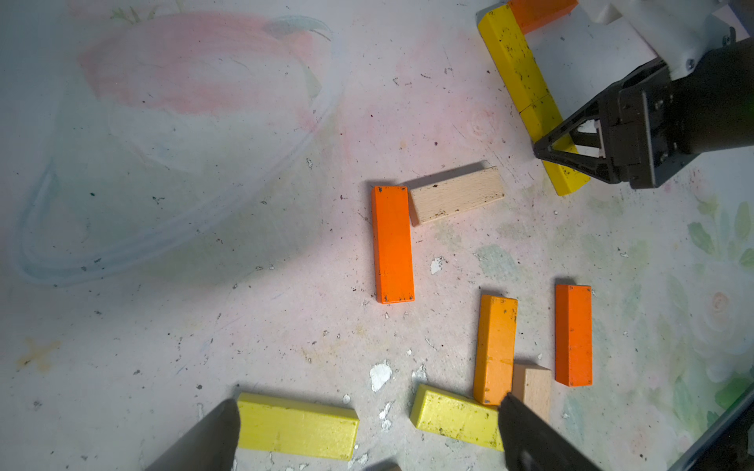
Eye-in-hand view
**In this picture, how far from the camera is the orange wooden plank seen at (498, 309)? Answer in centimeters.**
About 23.0 cm

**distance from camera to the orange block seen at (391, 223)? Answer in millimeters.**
About 212 mm

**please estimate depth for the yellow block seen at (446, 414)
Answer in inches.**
About 8.4 in

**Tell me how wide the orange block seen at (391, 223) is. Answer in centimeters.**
About 3.0 cm

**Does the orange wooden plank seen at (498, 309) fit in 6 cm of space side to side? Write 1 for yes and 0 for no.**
1

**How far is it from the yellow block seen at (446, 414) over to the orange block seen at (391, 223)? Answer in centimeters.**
About 15.1 cm

